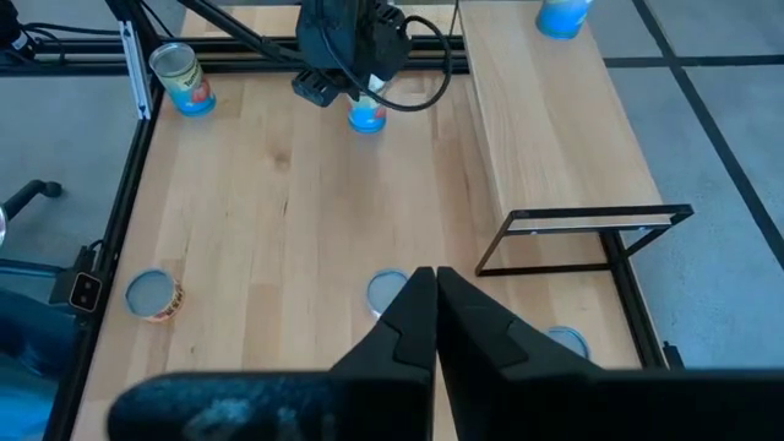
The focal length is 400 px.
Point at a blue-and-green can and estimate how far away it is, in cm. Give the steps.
Position in the image: (559, 25)
Edges: (537, 19), (583, 19)
Apparent span = 583 − 537 = 46 px
Physical span ≈ 6.5 cm
Distance from the camera = focal length × physical span ÷ apparent span = 400 × 6.5 ÷ 46 = 56.5 cm
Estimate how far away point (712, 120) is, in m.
1.809
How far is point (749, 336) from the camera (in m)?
1.374
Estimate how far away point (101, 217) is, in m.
1.458
